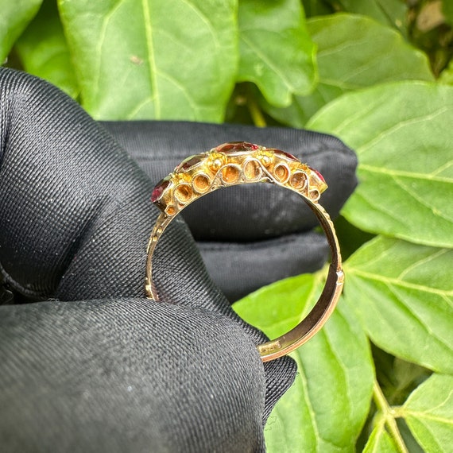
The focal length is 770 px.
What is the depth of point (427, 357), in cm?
9.4
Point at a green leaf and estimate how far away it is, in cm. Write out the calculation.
Pixel: (354, 63)
Edge pixels: (263, 106), (403, 39)
Apparent size = sqrt((403 - 263)**2 + (106 - 39)**2) = 155 px
Physical size ~ 2.3 cm
Distance from the camera = focal length * physical size / apparent size = 770 * 2.3 / 155 = 11.4 cm
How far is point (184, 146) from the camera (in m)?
0.09
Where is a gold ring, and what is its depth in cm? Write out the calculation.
Pixel: (242, 173)
Edge pixels: (199, 154), (331, 311)
Apparent size = sqrt((331 - 199)**2 + (311 - 154)**2) = 205 px
Physical size ~ 2.0 cm
Distance from the camera = focal length * physical size / apparent size = 770 * 2.0 / 205 = 7.5 cm
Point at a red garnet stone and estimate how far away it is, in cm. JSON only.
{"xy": [236, 147], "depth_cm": 7.3}
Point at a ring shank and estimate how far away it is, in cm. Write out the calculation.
Pixel: (315, 311)
Edge pixels: (147, 259), (336, 302)
Apparent size = sqrt((336 - 147)**2 + (302 - 259)**2) = 194 px
Physical size ~ 2.0 cm
Distance from the camera = focal length * physical size / apparent size = 770 * 2.0 / 194 = 7.9 cm
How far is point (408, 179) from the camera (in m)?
0.10
